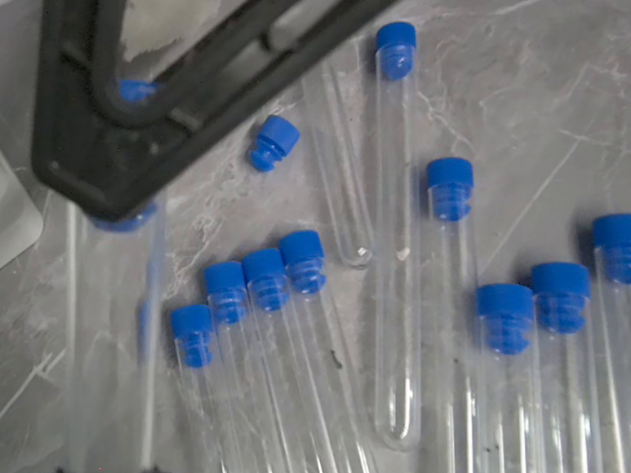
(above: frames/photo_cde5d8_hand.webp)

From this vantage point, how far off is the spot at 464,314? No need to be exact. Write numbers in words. Twenty-three centimetres.
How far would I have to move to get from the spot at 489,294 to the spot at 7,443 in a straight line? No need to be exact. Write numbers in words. Eighteen centimetres.
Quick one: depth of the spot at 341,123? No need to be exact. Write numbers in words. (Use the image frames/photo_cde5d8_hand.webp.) Twenty-five centimetres.
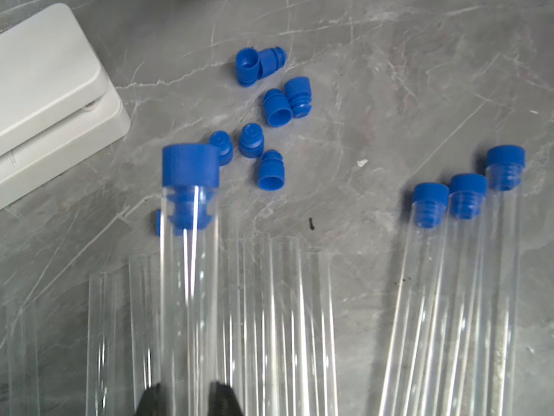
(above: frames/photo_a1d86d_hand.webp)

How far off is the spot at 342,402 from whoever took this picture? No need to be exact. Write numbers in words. Eighteen centimetres.
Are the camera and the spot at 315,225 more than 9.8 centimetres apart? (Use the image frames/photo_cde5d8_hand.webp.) Yes.
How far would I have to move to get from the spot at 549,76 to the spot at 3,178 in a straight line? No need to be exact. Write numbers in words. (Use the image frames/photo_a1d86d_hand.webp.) Thirty-three centimetres.
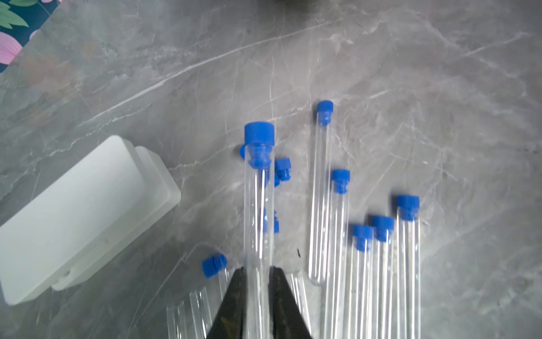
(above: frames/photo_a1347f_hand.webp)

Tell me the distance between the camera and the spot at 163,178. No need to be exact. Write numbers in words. Nineteen centimetres.
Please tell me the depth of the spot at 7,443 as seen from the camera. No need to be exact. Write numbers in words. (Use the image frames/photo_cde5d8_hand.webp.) Nineteen centimetres.
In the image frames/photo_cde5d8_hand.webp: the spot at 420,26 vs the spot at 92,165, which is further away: The spot at 420,26.
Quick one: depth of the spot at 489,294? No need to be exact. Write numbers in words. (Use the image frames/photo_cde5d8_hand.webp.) Twenty-two centimetres.
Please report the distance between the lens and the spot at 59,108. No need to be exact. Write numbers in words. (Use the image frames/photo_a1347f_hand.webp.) Twenty-five centimetres.
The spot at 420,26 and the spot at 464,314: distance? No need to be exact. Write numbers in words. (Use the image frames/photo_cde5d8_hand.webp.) Twelve centimetres.
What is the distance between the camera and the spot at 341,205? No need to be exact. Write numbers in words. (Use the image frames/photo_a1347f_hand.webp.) Eighteen centimetres.
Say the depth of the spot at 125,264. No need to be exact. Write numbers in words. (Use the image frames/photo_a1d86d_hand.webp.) Nineteen centimetres.
